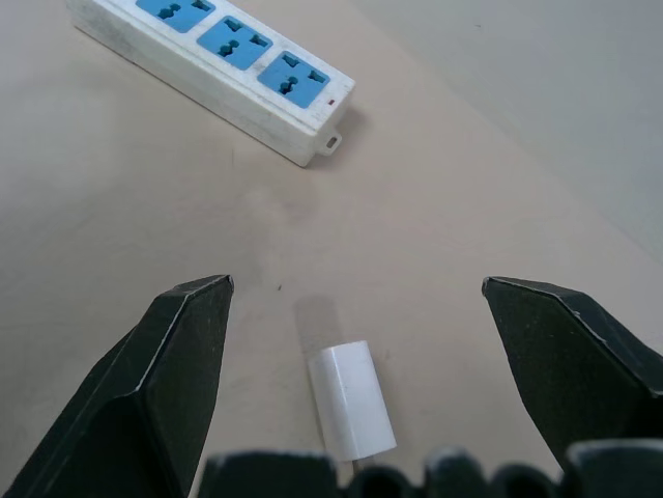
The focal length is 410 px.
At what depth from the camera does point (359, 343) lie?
186 millimetres

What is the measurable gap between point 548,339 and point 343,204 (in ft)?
0.622

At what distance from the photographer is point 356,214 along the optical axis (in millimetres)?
258

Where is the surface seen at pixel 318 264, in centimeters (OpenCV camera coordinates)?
(-0.4, 0.9, 23.4)

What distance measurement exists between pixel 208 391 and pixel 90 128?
20.6 cm

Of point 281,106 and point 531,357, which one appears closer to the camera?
point 531,357

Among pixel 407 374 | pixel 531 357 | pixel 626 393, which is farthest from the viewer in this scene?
pixel 407 374

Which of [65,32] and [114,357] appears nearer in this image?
[114,357]

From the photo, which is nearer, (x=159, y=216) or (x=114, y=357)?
(x=114, y=357)

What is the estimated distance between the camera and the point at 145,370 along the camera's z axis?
61mm

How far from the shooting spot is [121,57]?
0.250 m

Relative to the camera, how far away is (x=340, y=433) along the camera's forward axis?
0.175m

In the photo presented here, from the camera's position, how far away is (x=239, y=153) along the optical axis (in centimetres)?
25.0

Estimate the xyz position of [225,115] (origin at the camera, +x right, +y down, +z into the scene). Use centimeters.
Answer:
(-6.0, -7.9, 24.2)

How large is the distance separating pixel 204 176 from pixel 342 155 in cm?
9.3

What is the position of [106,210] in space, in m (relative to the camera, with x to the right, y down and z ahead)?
(-0.114, -0.020, 0.210)

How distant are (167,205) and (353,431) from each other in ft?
0.487

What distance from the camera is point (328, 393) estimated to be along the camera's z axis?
18.0cm

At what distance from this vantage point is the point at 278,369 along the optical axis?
0.664 feet

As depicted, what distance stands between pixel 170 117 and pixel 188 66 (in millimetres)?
36

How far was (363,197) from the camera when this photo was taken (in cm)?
26.6

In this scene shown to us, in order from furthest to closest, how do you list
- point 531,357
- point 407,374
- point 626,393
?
1. point 407,374
2. point 531,357
3. point 626,393

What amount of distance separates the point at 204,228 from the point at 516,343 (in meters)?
0.174
